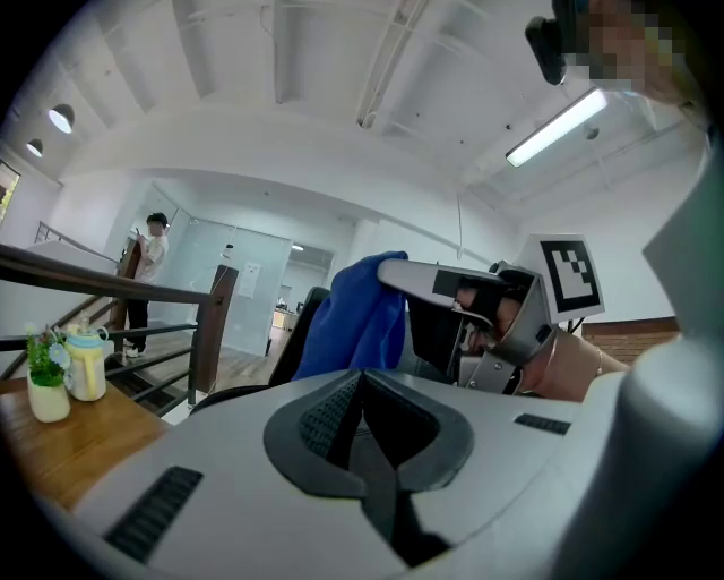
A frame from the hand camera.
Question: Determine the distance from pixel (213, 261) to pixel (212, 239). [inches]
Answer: 18.7 inches

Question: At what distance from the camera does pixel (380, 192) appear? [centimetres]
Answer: 166.5 centimetres

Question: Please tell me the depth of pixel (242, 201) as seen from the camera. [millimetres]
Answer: 2973 millimetres

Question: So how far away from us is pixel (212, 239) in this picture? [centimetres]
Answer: 282.4 centimetres

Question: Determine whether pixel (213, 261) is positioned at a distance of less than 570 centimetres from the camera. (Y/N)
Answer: Y

